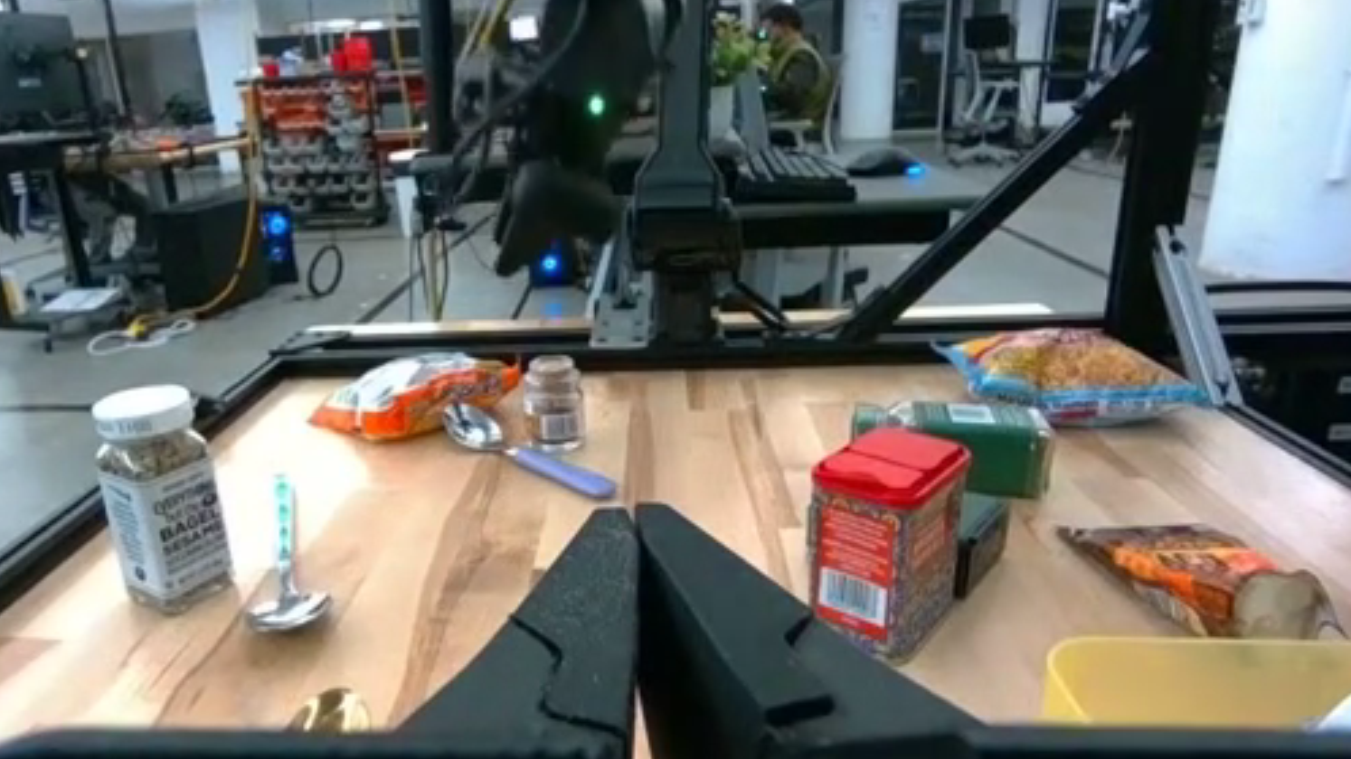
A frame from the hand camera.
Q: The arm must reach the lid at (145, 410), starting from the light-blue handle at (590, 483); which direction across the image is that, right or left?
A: Left.
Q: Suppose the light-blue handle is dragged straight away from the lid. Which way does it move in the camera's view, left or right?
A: Right.
